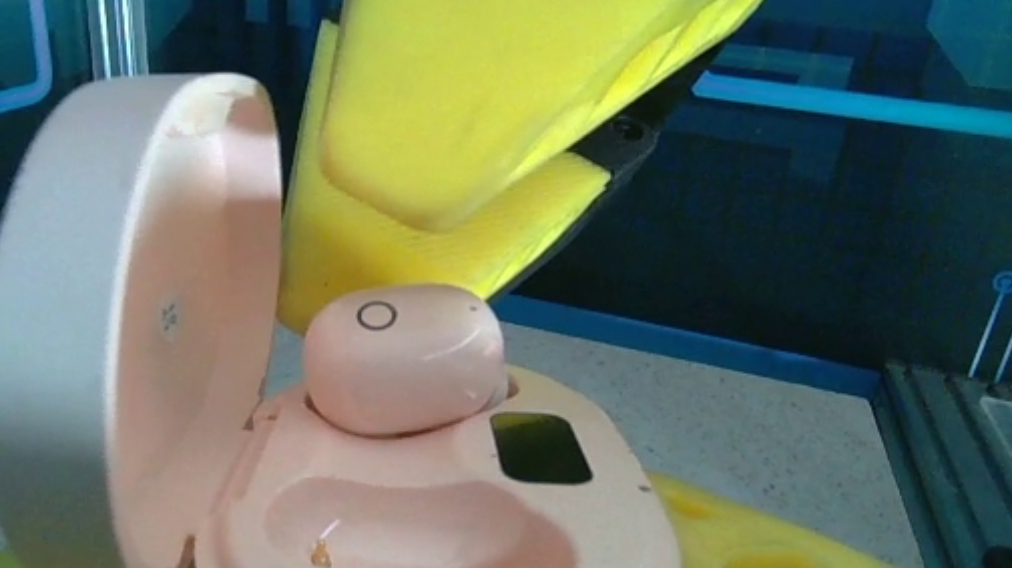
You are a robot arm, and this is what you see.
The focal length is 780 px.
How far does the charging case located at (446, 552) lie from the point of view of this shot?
0.063 m.
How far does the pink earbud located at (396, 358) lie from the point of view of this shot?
0.076 m.
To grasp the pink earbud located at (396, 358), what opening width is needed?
0.020 m.
